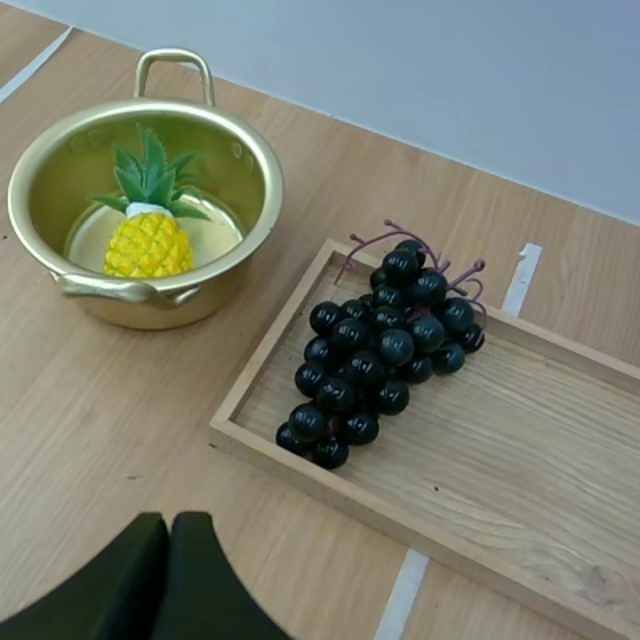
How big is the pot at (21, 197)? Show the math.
True size ≈ 16.0 cm
Edges: (82, 113), (227, 299)
Size in pixels = sqrt((227 - 82)^2 + (299 - 113)^2) = 236 px
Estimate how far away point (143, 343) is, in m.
0.406
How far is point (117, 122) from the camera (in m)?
0.419
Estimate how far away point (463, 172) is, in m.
0.492
